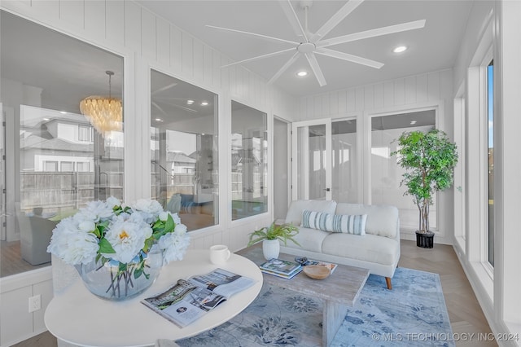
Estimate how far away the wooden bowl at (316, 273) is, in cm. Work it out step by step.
Edge pixels: (302, 272), (331, 272)
Actual size ≈ 22.5 cm
Apparent size = 331 − 302 = 29 px
Focal length ≈ 260 px
Depth = focal length × actual size / apparent size = 260 × 22.5 / 29 = 201.7 cm
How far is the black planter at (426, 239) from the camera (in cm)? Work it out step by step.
Edge pixels: (416, 239), (433, 239)
Actual size ≈ 28.4 cm
Apparent size = 433 − 416 = 17 px
Depth = focal length × actual size / apparent size = 260 × 28.4 / 17 = 434.4 cm
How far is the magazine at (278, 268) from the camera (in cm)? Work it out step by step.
Edge pixels: (261, 263), (300, 271)
Actual size ≈ 33.9 cm
Apparent size = √((300 − 261)² + (271 − 263)²) = 40 px
Depth = focal length × actual size / apparent size = 260 × 33.9 / 40 = 220.3 cm
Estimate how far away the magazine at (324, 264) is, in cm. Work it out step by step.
Edge pixels: (302, 263), (335, 270)
Actual size ≈ 29.2 cm
Apparent size = √((335 − 302)² + (270 − 263)²) = 34 px
Depth = focal length × actual size / apparent size = 260 × 29.2 / 34 = 223.3 cm
